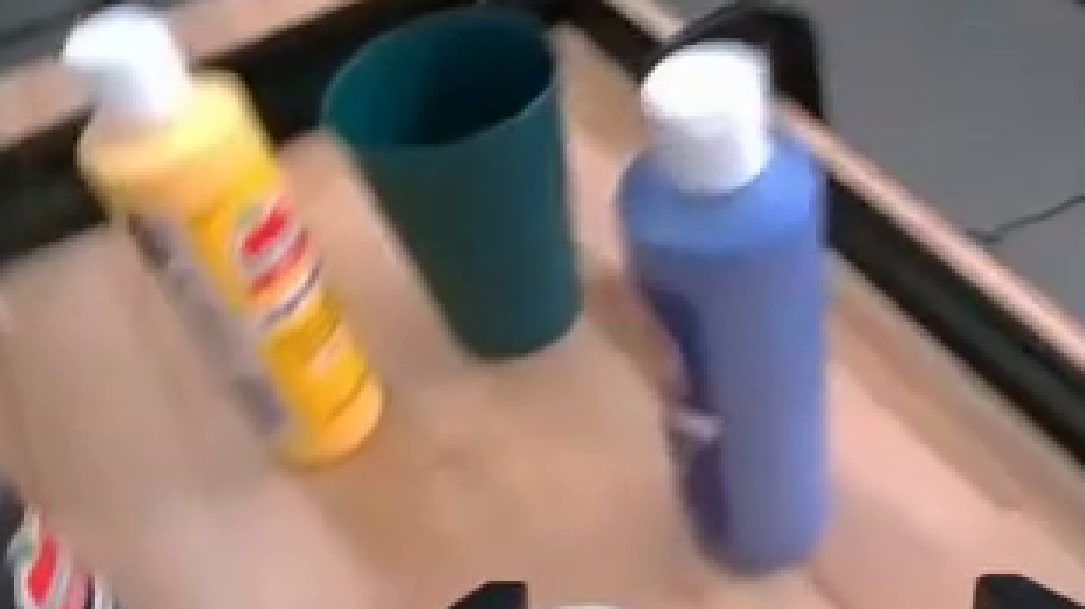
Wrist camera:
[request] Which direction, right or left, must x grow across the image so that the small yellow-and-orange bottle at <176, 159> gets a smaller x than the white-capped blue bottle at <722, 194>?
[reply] right
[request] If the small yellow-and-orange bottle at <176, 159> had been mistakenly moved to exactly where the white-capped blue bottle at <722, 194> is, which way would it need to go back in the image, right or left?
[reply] left
